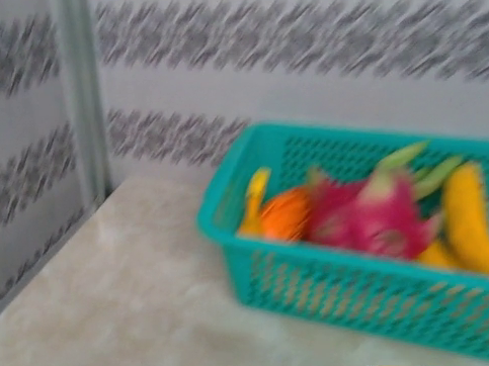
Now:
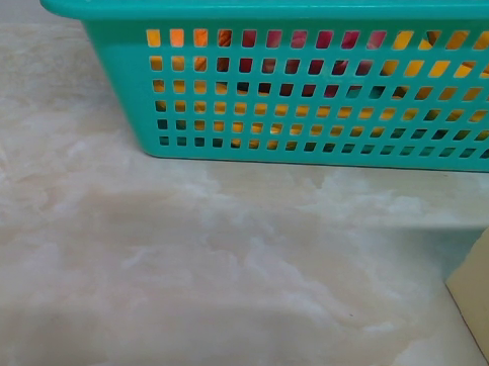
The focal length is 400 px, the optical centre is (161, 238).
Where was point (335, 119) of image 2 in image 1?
[367, 310]
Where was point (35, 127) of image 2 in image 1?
[164, 270]
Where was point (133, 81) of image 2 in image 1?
[238, 268]
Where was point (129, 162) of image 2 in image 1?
[225, 308]
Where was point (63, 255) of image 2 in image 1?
out of view
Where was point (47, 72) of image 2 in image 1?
[173, 226]
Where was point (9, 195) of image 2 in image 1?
[146, 318]
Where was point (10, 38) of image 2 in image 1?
[149, 194]
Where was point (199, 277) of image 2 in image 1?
out of view
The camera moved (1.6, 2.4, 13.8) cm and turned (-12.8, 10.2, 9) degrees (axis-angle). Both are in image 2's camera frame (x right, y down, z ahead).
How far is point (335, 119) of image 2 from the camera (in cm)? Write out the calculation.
In image 1: (367, 310)
Lens distortion: small
Without the rotation = (367, 310) rotated by (12.8, -10.2, -9) degrees = (284, 193)
Shift in y = 193 - 119 = 74 px
Pixels from centre = 193 - 238 = -45 px
Depth = (focal length · move down - pixels from centre · move ahead) / shift = (400 · 2.4 - (-45) · 13.8) / 74 = (960 - (-621)) / 74 = 1581 / 74 = 21.4 cm
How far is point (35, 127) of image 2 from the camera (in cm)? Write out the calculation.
In image 1: (164, 270)
Lens distortion: small
Without the rotation = (164, 270) rotated by (12.8, -10.2, -9) degrees = (90, 185)
Shift in y = 185 - 127 = 58 px
Pixels from centre = 185 - 238 = -53 px
Depth = (focal length · move down - pixels from centre · move ahead) / shift = (400 · 2.4 - (-53) · 13.8) / 58 = (960 - (-731.4)) / 58 = 1691.4 / 58 = 29.2 cm
